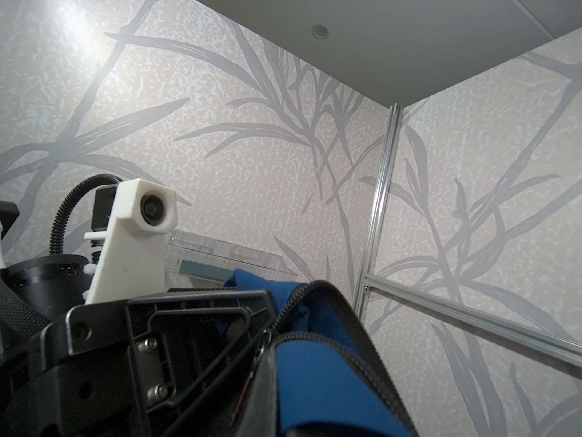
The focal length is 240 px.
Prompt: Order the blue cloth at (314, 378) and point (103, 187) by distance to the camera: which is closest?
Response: The blue cloth at (314, 378)

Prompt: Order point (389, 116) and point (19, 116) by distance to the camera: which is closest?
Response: Point (19, 116)

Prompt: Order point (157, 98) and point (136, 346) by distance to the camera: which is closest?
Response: Point (136, 346)

